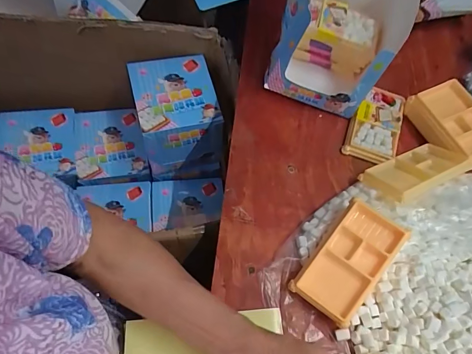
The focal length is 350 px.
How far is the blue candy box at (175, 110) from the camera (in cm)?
69.5
